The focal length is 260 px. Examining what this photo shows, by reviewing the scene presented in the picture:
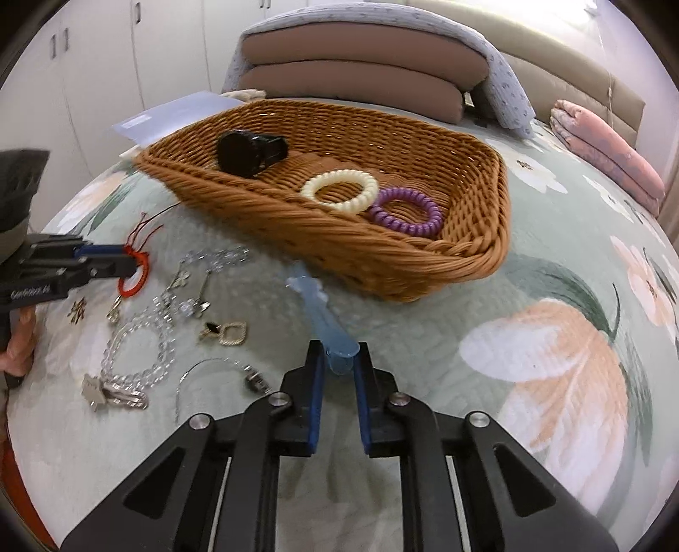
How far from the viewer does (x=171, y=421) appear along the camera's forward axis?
3.87 inches

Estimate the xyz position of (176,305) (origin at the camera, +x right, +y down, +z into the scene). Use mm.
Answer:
(-104, 14, 144)

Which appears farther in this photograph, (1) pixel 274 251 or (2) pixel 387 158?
(2) pixel 387 158

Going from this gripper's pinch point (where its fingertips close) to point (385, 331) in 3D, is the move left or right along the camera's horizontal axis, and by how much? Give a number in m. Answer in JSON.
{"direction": "right", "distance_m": 0.024}

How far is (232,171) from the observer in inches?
7.69

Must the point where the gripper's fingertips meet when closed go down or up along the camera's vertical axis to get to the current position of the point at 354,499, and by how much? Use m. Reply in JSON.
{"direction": "down", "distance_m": 0.057}

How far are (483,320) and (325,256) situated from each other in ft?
0.34

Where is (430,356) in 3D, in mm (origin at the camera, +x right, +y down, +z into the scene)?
(48, 39, 128)

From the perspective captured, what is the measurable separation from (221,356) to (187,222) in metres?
0.14

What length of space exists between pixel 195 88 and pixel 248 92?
90.5 cm

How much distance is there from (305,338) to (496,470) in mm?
109

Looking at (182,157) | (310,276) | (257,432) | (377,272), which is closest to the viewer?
(257,432)

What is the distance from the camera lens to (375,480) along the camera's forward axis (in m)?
0.09

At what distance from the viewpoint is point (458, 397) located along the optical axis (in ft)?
0.37

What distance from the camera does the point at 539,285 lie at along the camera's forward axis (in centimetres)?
16.0

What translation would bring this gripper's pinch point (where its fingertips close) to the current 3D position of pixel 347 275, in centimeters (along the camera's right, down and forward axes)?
(0.4, -4.0, 1.5)

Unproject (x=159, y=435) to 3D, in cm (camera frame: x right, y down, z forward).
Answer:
(-9.1, 7.8, 9.2)

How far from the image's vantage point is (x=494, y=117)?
482 mm

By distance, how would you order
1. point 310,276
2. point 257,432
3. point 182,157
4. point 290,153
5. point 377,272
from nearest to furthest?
point 257,432 < point 377,272 < point 310,276 < point 182,157 < point 290,153

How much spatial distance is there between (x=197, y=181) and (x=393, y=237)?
11.1cm

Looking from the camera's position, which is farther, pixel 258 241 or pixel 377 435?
pixel 258 241

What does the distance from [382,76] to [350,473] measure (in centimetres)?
65.2

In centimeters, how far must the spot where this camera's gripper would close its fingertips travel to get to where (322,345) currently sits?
1.7

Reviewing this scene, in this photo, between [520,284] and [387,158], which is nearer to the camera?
[520,284]

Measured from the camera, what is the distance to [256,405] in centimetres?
7.5

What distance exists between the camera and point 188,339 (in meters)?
0.13

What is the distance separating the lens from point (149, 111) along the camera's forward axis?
345 millimetres
